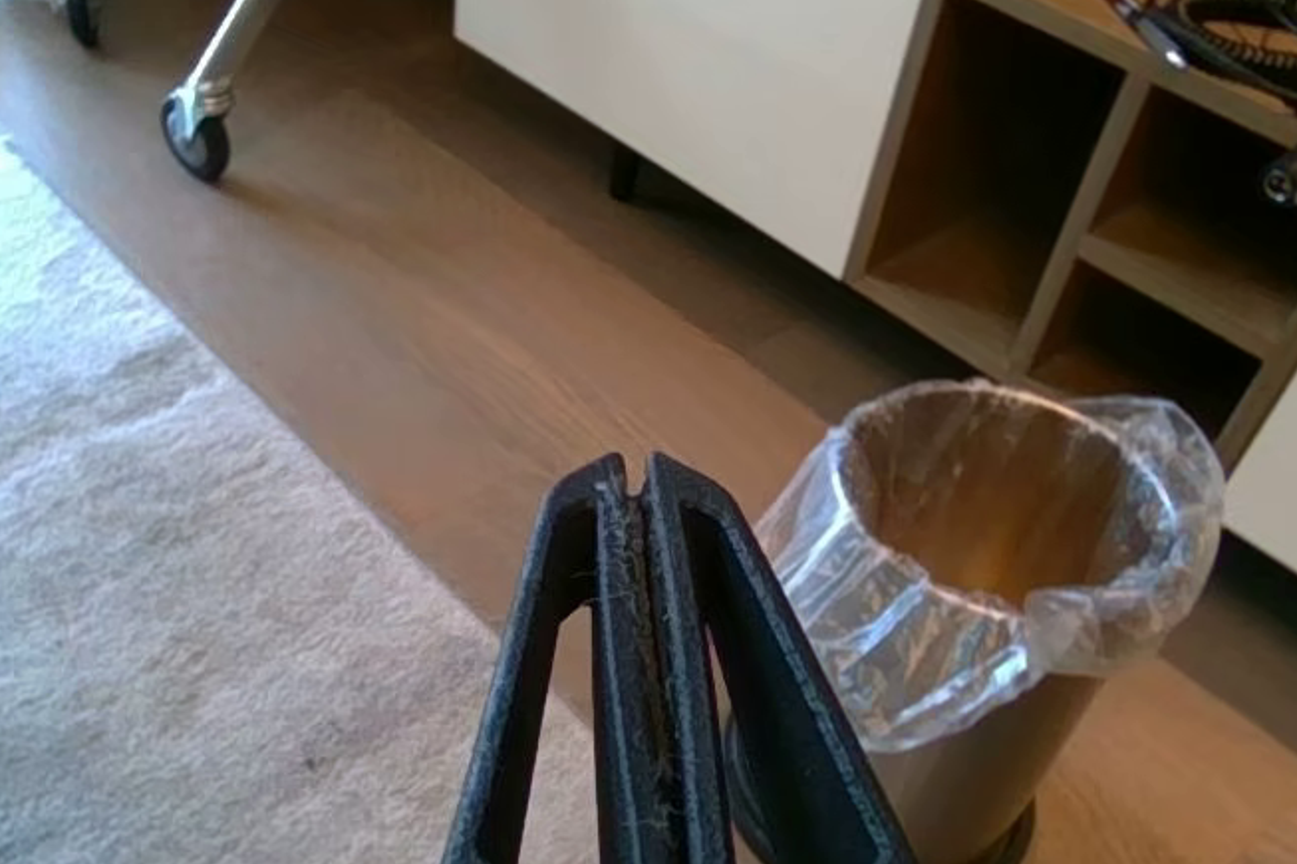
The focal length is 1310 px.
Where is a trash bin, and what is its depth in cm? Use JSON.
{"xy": [994, 517], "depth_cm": 85.0}
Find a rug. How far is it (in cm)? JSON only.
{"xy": [191, 666], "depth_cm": 100.8}
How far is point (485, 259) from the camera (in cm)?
141.9
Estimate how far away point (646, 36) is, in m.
1.292
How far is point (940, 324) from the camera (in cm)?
116.4
